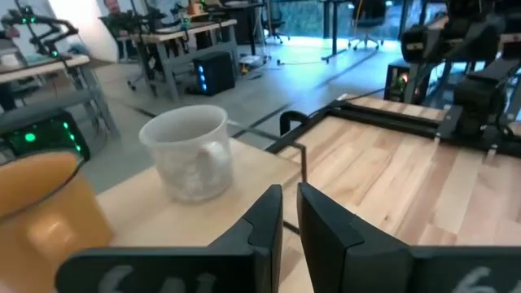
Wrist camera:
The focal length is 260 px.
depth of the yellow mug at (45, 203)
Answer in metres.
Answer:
0.221
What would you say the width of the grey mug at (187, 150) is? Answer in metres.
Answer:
0.094
